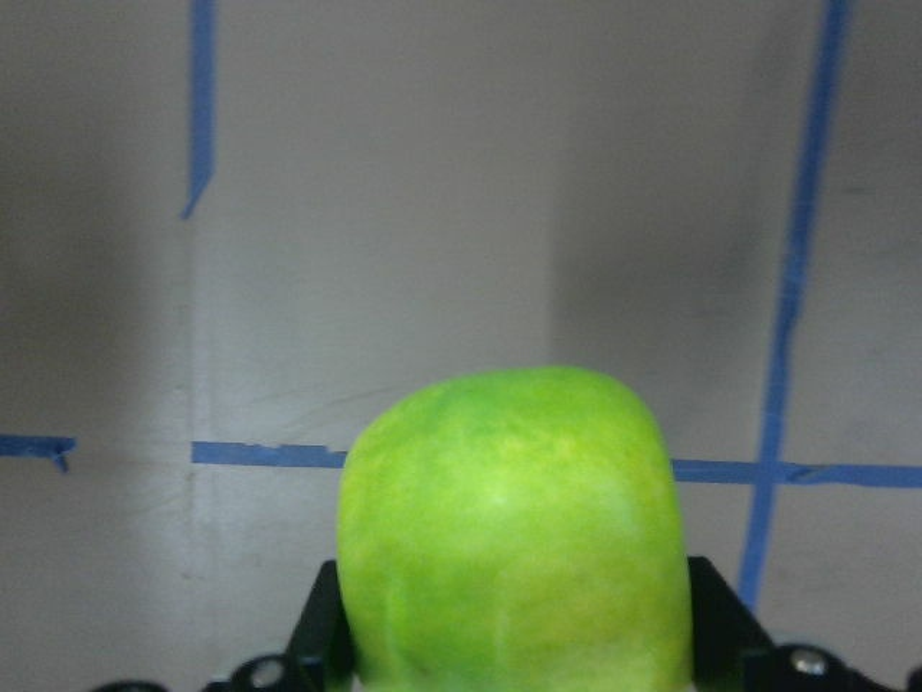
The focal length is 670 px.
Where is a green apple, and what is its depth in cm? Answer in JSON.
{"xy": [510, 548], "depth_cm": 13.7}
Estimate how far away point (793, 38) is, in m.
0.255
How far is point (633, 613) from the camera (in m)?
0.136
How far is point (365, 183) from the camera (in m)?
0.269
